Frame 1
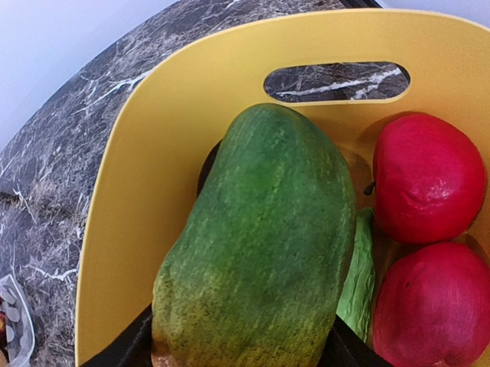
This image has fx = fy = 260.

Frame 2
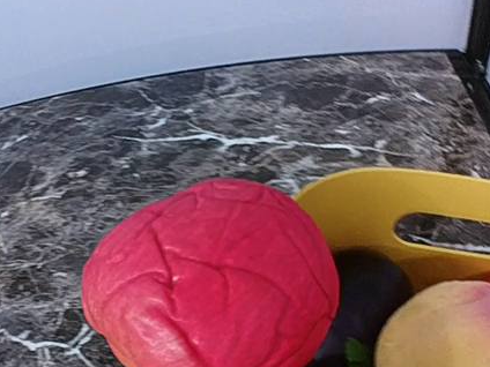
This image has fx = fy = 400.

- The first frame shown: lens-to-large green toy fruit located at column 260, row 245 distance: 7.0 centimetres
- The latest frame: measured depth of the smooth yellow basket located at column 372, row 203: 21.8 centimetres
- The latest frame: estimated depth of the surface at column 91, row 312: 9.0 centimetres
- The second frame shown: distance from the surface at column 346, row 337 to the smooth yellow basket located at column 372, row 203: 7.6 centimetres
